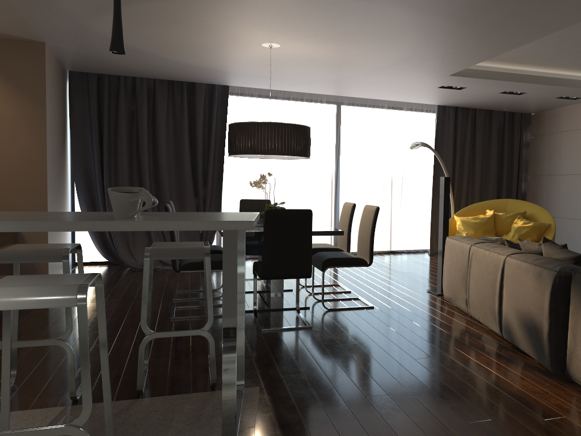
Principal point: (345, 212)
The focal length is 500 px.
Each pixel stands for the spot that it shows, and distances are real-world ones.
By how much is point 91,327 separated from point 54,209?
2093 millimetres

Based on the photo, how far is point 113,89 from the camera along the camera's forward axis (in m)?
6.63

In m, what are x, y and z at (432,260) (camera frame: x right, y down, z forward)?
(1.37, 0.75, 7.83)

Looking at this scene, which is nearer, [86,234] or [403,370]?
[403,370]

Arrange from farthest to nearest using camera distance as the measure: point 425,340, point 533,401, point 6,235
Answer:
point 6,235
point 425,340
point 533,401

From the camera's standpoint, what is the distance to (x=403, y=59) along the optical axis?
5.31 meters

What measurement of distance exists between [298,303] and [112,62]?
3.57 meters

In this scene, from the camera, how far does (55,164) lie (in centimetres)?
550

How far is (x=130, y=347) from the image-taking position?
11.4 feet

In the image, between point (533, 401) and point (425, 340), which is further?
point (425, 340)

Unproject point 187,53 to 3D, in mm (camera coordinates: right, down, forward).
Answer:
(-1653, -1669, 5231)

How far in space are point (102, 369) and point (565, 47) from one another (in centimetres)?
535

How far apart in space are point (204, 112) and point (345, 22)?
359 centimetres

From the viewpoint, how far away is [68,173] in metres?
6.43

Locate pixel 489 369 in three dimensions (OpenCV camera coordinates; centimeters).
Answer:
(92, 100, 319)

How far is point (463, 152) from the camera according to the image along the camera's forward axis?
8.65m

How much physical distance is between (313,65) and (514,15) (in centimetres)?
244

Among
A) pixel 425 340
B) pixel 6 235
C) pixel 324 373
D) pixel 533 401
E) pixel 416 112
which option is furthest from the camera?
pixel 416 112

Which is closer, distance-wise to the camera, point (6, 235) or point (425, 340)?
point (425, 340)

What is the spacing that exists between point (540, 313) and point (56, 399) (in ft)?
9.34

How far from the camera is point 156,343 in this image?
11.7 feet

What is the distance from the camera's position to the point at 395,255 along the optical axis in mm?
8382

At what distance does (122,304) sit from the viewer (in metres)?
4.70
